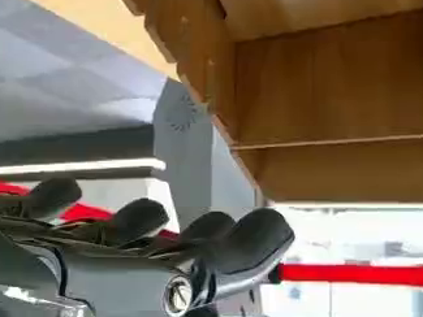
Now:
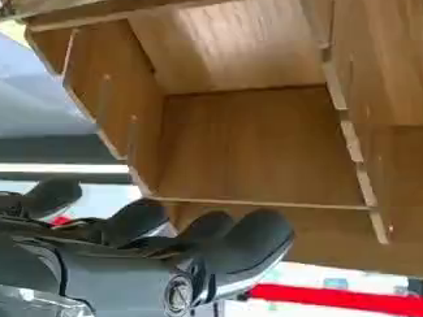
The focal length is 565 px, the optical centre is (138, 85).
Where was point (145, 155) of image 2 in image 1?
[224, 100]
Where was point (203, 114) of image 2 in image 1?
[281, 57]
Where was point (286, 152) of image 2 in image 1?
[381, 84]
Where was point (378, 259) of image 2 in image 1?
out of view
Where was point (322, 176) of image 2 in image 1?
out of view
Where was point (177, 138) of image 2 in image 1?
[255, 83]
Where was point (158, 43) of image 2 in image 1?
out of view
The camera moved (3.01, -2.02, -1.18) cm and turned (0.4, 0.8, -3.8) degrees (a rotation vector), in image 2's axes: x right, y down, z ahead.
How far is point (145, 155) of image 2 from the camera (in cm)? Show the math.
Match in image 1: (224, 100)
Lens distortion: small
Without the rotation = (224, 100) rotated by (-0.4, -0.8, 3.8) degrees = (215, 109)
Parallax in x = 215 - 145 = 70 px
Pixels from centre = 215 - 138 = 77 px
Depth = (focal length * move right - pixels from centre * move ahead) / parallax = (565 * 3.01 - 77 * (-1.18)) / 70 = (1700.65 - (-90.86)) / 70 = 1791.51 / 70 = 25.6 cm
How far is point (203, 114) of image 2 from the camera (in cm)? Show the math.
Match in image 1: (281, 57)
Lens distortion: small
Without the rotation = (281, 57) rotated by (-0.4, -0.8, 3.8) degrees = (274, 70)
Parallax in x = 274 - 203 = 71 px
Pixels from centre = 274 - 138 = 136 px
Depth = (focal length * move right - pixels from centre * move ahead) / parallax = (565 * 3.01 - 136 * (-1.18)) / 71 = (1700.65 - (-160.48)) / 71 = 1861.13 / 71 = 26.2 cm
